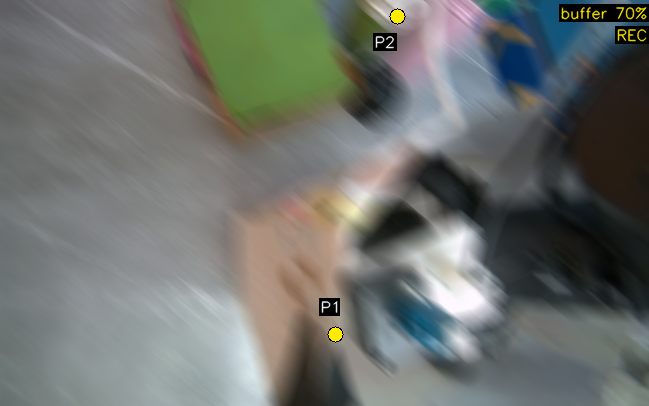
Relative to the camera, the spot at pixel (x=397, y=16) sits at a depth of 32 cm.
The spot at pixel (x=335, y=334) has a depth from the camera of 24 cm.
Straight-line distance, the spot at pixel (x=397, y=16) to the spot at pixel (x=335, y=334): 39 cm.
